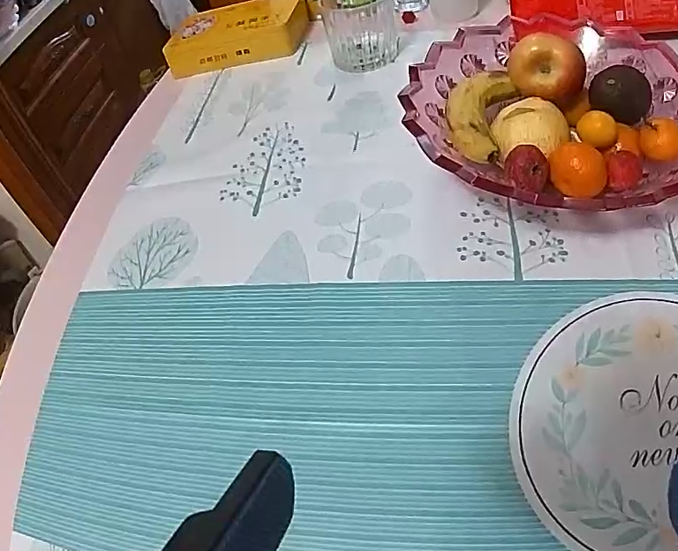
The distance from the camera to the dark avocado located at [620, 92] is 37.8 cm.
Between the yellow tin located at [235, 33] and the red apple located at [547, 64], the one lying at greater depth is the yellow tin.
Out of the banana located at [470, 115] and the table located at [389, 386], the one further from the camera is the banana.
The real-world distance between the yellow tin located at [235, 33] and the banana located at [470, 115] is approximately 37.9 cm.
The depth gap between the spot at pixel [507, 527] and the farther spot at pixel [177, 241] is 21.1 cm.
The direct distance between the table located at [389, 386] and the spot at pixel [329, 237] works out to 14.6 cm.
The pale pear located at [529, 124] is at a depth of 39.2 cm.
